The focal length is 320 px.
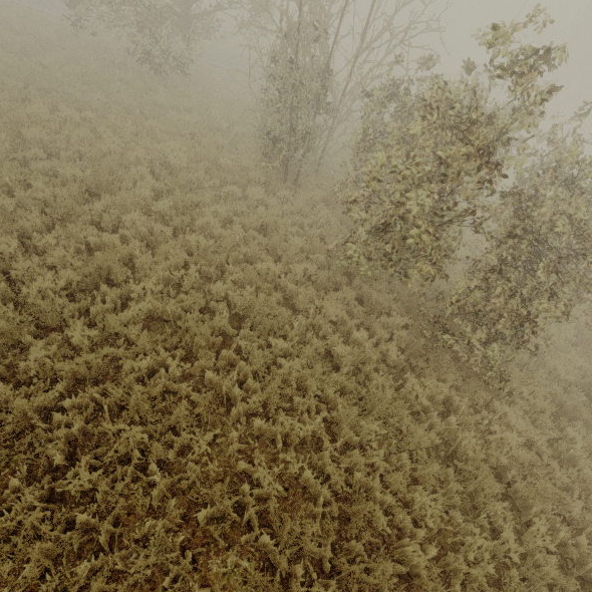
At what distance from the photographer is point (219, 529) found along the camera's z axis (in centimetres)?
390

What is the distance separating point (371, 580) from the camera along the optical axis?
374 cm

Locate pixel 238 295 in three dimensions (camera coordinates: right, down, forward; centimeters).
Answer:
(-119, -2, 662)

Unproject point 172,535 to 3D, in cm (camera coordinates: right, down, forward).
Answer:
(-148, 286, 388)

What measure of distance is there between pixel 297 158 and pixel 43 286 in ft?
25.2

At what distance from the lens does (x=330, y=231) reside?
9174 millimetres

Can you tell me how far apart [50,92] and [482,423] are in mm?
17067

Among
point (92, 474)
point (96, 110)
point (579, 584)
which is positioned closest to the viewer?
point (92, 474)

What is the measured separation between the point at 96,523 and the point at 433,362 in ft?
19.3

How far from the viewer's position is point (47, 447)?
13.6ft

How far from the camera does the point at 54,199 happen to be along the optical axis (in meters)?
7.08

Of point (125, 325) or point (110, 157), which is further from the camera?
point (110, 157)

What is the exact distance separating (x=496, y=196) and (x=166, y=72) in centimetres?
1615

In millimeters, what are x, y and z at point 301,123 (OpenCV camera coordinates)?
(175, -5383, 9952)

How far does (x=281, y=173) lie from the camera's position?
10864mm

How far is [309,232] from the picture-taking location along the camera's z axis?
9.12 m

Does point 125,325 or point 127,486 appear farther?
point 125,325

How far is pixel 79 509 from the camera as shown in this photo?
11.8 feet

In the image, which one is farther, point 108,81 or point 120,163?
point 108,81

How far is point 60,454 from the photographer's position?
3989 mm

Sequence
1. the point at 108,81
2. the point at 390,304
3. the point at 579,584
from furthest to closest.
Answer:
1. the point at 108,81
2. the point at 390,304
3. the point at 579,584

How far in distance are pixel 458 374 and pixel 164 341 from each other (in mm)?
5595
